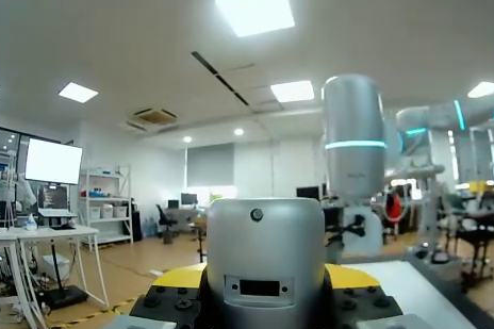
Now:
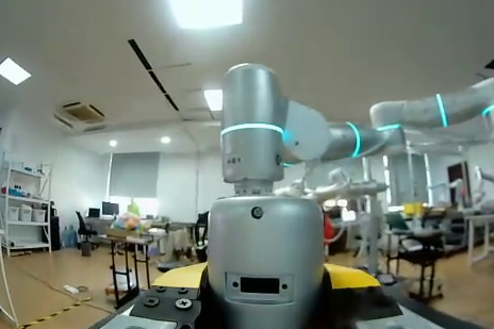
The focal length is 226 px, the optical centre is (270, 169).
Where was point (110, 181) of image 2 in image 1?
[187, 173]
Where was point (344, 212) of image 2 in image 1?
[413, 190]
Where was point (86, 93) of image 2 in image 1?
[156, 100]
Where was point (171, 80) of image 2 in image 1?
[238, 80]
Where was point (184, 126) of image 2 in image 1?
[255, 118]
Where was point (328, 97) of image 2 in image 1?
[387, 80]
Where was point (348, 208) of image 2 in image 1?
[417, 186]
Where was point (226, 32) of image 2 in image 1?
[281, 34]
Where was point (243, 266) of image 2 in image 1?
moved
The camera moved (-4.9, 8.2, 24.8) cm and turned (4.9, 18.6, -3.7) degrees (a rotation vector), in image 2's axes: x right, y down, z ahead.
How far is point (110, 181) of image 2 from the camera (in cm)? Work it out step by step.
Same point in image 1: (187, 173)
Lens distortion: too large to triangulate
Depth: about 443.1 cm
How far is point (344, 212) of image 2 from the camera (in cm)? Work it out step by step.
Same point in image 1: (413, 190)
Lens distortion: too large to triangulate
Depth: about 474.1 cm
